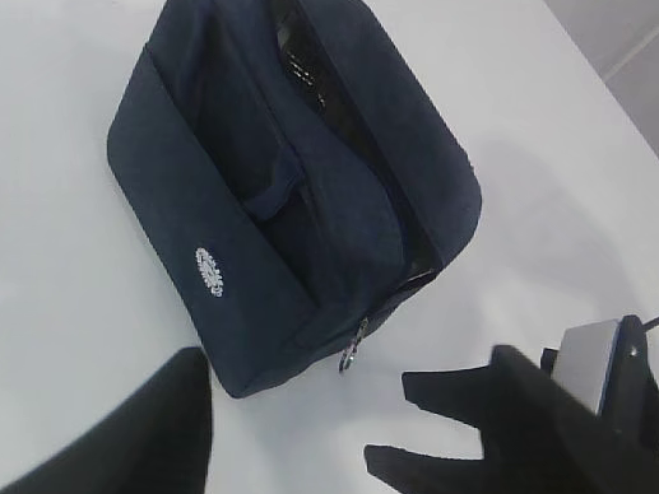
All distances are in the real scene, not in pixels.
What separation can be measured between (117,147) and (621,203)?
545mm

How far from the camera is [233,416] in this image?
418 millimetres

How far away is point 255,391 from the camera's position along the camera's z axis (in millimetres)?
407

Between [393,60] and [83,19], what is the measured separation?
29.8 centimetres

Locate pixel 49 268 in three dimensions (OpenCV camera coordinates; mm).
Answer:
(-184, 14, 416)

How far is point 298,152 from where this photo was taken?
30.1 centimetres

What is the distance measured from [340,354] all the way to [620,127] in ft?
1.72

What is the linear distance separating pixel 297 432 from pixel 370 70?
243mm

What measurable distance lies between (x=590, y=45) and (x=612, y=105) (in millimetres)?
454

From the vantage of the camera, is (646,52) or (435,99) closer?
(435,99)

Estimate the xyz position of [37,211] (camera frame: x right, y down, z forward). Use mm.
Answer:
(-198, -24, 431)

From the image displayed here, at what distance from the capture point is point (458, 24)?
0.75 meters

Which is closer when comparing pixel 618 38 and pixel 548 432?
pixel 548 432

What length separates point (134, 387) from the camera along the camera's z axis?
0.40 metres

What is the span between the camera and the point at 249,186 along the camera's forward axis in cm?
34.0

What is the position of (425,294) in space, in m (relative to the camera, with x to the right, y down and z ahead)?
(0.081, 0.040, 0.531)

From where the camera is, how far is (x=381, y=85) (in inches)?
14.26

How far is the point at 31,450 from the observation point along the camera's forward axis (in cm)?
36.4

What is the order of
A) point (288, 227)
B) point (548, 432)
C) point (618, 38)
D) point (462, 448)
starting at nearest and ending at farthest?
point (548, 432) → point (288, 227) → point (462, 448) → point (618, 38)

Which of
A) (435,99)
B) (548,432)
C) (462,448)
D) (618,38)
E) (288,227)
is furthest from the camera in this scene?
(618,38)

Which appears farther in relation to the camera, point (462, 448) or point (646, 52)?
point (646, 52)

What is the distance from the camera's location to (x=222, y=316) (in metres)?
0.39

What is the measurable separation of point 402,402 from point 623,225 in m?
0.37
